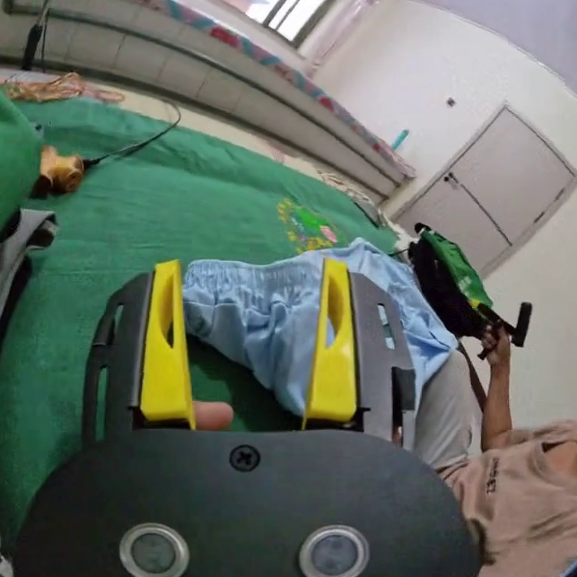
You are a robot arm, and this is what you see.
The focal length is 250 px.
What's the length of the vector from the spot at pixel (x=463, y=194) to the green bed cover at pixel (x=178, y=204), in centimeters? 326.9 centimeters or so.
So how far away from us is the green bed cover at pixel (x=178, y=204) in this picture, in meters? The green bed cover at pixel (x=178, y=204) sits about 0.452 meters away.
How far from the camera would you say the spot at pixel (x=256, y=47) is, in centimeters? Roughly 100.1 centimeters from the viewpoint.
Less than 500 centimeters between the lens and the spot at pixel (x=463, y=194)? Yes.
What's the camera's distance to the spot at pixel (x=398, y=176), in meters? Roughly 2.867 meters.
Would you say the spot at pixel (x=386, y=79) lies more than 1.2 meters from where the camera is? Yes.
